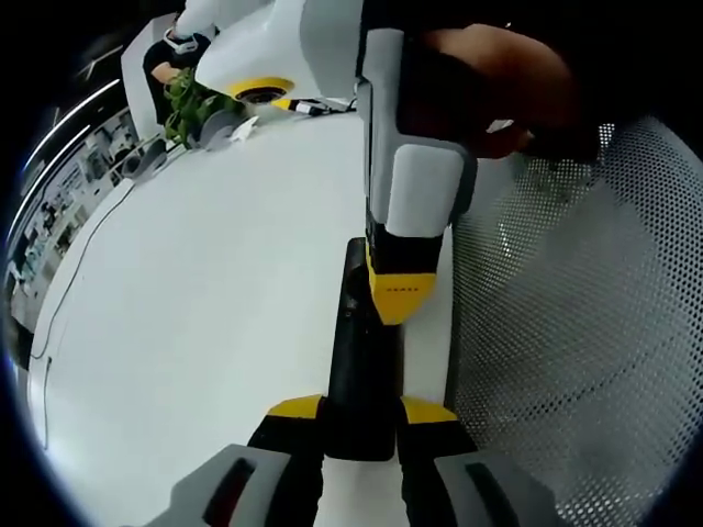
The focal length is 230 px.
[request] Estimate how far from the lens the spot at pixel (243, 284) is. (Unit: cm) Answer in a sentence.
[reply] The distance between the camera and the spot at pixel (243, 284) comes out to 17.2 centimeters.
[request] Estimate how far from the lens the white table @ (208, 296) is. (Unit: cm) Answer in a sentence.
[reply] The distance between the camera and the white table @ (208, 296) comes out to 16.5 centimeters.
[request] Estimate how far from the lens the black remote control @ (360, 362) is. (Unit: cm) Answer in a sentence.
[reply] The distance between the camera and the black remote control @ (360, 362) comes out to 12.4 centimeters.
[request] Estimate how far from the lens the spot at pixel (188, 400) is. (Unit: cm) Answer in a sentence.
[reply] The distance between the camera and the spot at pixel (188, 400) comes out to 11.5 centimeters.
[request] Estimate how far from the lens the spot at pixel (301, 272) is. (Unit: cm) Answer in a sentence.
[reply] The distance between the camera and the spot at pixel (301, 272) comes out to 17.8 centimeters.
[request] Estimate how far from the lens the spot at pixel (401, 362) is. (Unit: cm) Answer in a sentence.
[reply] The distance between the camera and the spot at pixel (401, 362) comes out to 13.6 centimeters.
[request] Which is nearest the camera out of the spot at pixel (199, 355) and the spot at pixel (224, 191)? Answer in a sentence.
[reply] The nearer to the camera, of the spot at pixel (199, 355) and the spot at pixel (224, 191), is the spot at pixel (199, 355).
